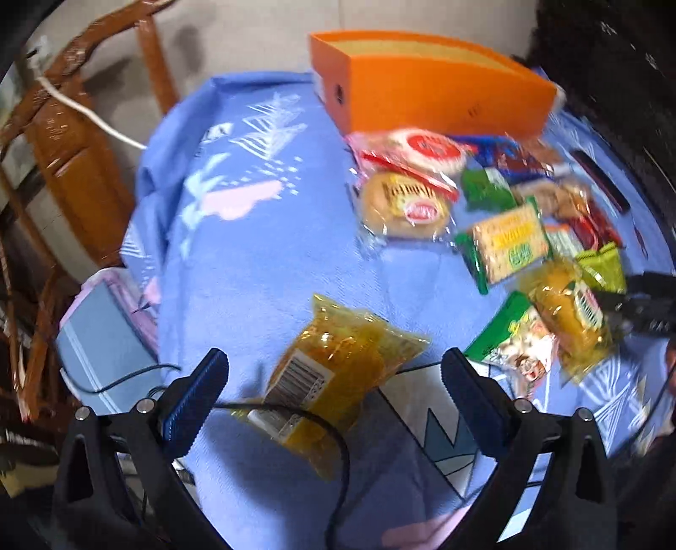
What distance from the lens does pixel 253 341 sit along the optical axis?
7.02 inches

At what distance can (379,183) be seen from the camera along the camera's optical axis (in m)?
0.190

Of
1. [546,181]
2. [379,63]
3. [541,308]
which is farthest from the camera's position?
[546,181]

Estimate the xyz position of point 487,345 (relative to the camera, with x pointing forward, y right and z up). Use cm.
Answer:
(15.4, 10.6, -4.6)

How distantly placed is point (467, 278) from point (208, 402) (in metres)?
0.195

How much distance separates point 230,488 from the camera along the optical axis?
0.409 ft

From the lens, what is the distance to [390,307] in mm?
184

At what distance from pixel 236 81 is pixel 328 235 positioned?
1.317ft

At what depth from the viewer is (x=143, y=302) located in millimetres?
414

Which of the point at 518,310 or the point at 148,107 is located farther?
the point at 148,107

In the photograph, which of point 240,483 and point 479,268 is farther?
point 479,268

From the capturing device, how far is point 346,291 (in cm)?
19.3

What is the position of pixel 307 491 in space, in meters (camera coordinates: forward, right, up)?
(0.126, -0.017, -0.136)

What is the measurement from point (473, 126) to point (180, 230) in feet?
1.335

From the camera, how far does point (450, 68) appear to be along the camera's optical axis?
18.5 centimetres

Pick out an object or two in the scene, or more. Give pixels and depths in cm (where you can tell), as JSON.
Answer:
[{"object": "yellow clear-wrapped pastry", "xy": [334, 368]}, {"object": "orange box", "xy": [427, 97], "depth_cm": 21.8}, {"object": "black cable", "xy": [296, 413]}]

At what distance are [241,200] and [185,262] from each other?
84mm

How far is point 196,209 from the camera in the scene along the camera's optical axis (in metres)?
0.250
